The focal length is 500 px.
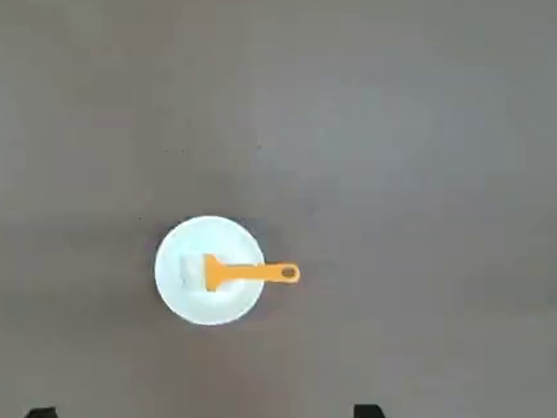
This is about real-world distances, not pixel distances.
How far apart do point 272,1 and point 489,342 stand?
471 mm

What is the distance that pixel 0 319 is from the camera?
0.568 m

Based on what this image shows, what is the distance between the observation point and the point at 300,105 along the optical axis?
1.898 ft

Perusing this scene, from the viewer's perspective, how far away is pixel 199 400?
0.593 meters

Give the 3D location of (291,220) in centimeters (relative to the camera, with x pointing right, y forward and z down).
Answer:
(1.4, 58.7, 1.4)

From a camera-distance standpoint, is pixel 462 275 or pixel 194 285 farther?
pixel 462 275

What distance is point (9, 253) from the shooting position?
1.849 ft

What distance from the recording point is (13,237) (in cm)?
56.3

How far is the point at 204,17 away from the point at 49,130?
217 millimetres

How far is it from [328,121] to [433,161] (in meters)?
0.130

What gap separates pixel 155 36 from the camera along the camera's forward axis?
0.561m

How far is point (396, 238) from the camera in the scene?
0.597 m

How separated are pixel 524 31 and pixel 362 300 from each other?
1.159 ft

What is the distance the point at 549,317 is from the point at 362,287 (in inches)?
8.99

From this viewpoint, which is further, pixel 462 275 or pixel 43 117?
pixel 462 275

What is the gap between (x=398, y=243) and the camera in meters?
0.598

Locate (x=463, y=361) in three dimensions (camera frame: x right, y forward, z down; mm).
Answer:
(222, 613, 185)

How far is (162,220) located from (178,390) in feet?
0.681

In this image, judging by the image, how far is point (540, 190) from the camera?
60.5 centimetres

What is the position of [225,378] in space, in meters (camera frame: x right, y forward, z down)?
(-0.064, 0.593, 0.205)
